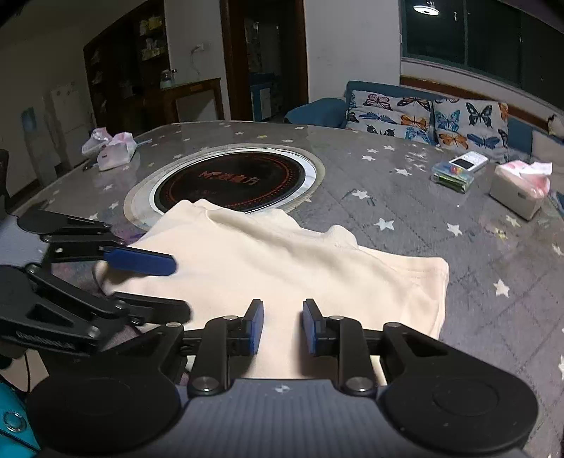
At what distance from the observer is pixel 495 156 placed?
1.321m

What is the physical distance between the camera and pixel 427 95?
1.501 metres

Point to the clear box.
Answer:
(453,176)

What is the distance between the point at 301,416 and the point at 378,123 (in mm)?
1871

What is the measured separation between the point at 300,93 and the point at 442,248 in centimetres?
231.5

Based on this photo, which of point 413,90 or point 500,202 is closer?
point 500,202

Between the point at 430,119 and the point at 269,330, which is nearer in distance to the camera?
the point at 269,330

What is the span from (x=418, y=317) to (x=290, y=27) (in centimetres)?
435.8

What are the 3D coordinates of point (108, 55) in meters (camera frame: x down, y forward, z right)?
(-2.949, 2.591, -2.709)

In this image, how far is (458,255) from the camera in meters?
0.223

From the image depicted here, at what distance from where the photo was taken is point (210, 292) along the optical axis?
0.603 ft

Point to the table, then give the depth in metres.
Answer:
(405,218), 0.278 metres

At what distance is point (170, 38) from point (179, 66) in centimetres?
42.7

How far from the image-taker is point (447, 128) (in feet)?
4.757

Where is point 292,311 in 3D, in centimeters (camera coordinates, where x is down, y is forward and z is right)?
(4.4, 16.6, 0.7)

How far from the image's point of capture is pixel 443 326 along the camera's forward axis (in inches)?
6.49

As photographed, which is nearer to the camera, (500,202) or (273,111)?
(500,202)

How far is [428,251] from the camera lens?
9.13 inches

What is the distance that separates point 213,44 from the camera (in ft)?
6.699
